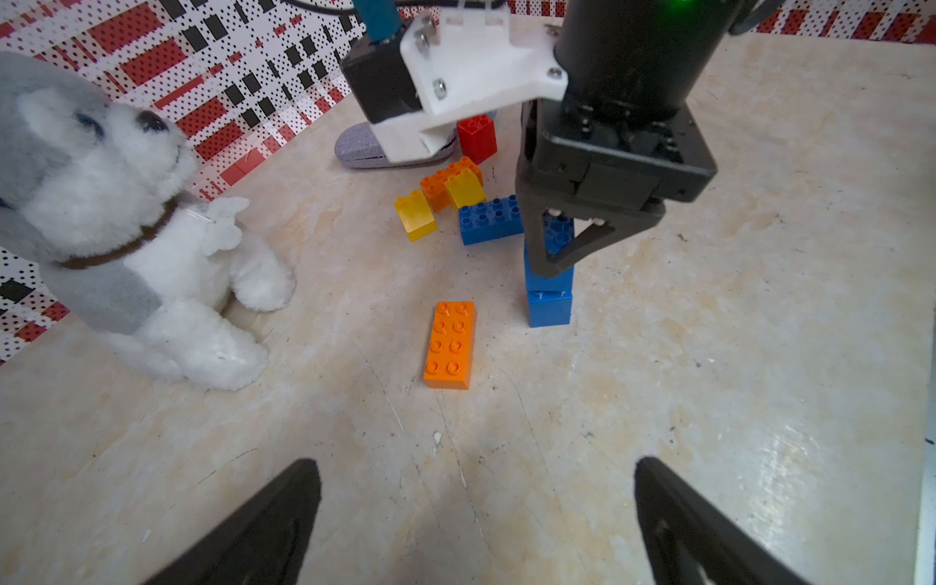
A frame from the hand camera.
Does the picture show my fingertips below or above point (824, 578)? above
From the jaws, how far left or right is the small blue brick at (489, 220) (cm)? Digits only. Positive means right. 1.6
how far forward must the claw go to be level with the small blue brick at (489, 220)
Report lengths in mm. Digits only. 248
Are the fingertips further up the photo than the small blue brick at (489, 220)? no
